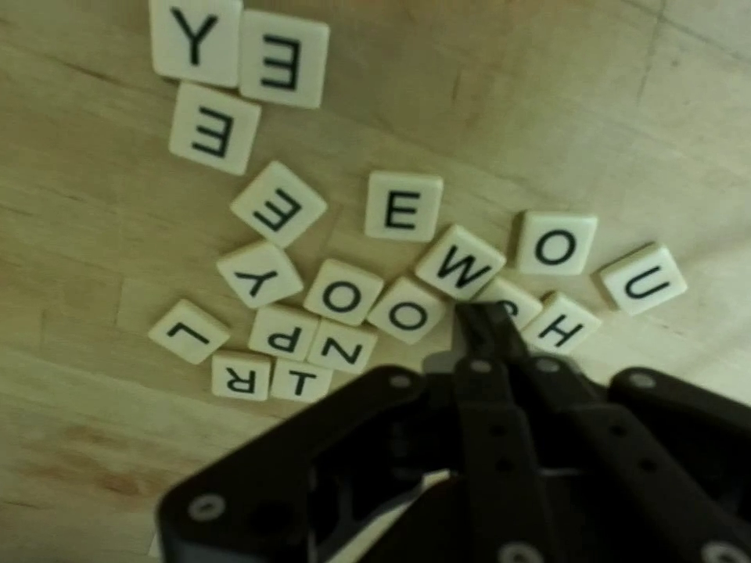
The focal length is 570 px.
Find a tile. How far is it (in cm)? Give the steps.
Pixel: (522, 299)
Edges: (485, 286), (534, 318)
Apparent span = sqrt((534 - 485)**2 + (318 - 286)**2) = 59 px
Actual span ~ 1.8 cm
Depth = focal length * actual span / apparent span = 570 * 1.8 / 59 = 17.4 cm
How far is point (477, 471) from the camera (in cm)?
8.6
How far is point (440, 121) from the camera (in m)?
0.138
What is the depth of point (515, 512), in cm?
7.6
